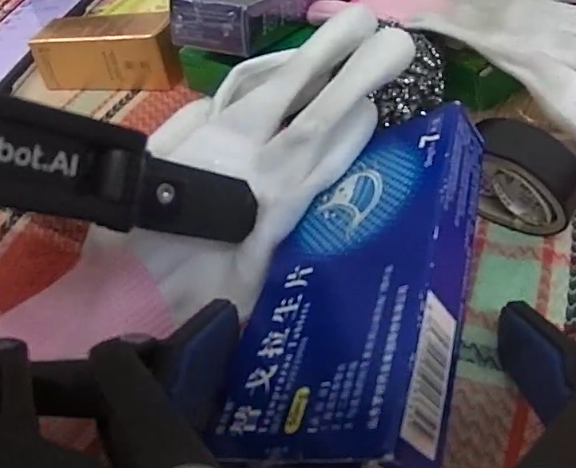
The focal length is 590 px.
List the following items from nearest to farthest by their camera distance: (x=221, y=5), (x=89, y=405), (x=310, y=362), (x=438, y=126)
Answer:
(x=89, y=405), (x=310, y=362), (x=438, y=126), (x=221, y=5)

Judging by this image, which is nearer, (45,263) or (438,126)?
(438,126)

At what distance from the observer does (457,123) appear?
0.478 feet

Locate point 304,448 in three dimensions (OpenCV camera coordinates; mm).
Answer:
(2, 40, 106)

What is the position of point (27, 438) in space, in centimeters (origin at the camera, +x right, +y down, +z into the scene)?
(-3.2, 2.5, 6.5)

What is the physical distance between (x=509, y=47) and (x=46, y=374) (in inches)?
7.15

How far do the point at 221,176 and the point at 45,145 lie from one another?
54 millimetres

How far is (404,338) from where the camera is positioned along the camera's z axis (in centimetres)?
11.2

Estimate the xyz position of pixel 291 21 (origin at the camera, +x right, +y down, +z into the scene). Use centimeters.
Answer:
(0.0, -9.2, 24.6)

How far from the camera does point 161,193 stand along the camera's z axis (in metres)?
0.124

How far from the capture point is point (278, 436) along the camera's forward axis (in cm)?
11.0

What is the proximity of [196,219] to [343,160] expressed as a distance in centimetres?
4.9

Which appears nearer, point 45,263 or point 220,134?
point 220,134

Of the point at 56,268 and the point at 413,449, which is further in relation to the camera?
the point at 56,268

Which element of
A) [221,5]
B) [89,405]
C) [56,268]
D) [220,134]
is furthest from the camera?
[221,5]

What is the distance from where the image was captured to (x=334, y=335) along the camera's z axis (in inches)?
4.78

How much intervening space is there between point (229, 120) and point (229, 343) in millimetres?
80

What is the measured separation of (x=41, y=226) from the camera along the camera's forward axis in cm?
21.9

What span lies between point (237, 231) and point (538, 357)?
75 mm

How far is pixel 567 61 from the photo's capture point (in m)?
0.187

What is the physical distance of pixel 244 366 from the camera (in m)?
0.128

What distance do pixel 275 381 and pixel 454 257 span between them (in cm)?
4.8

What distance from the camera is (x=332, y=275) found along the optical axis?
134mm
